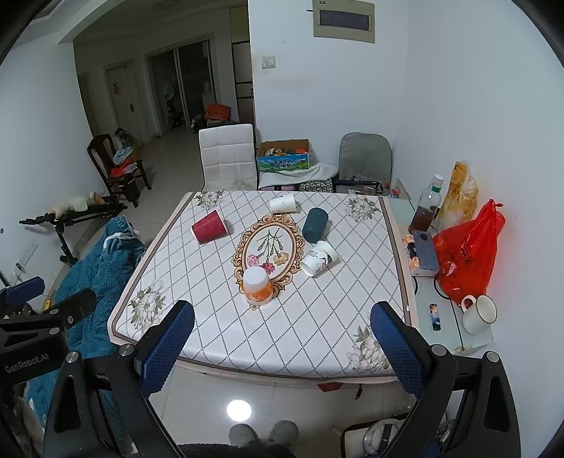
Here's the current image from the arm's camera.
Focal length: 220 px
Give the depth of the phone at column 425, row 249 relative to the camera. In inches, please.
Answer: Its depth is about 23.0 inches.
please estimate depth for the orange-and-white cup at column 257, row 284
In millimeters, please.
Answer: The depth is 506 millimeters.
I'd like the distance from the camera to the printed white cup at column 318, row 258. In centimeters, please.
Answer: Roughly 59.1 centimeters from the viewpoint.
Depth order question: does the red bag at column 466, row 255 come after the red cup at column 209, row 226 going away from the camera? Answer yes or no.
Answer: No.
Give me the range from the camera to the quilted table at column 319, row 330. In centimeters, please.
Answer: Close to 49.4 centimeters.
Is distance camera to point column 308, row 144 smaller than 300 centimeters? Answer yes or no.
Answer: Yes.
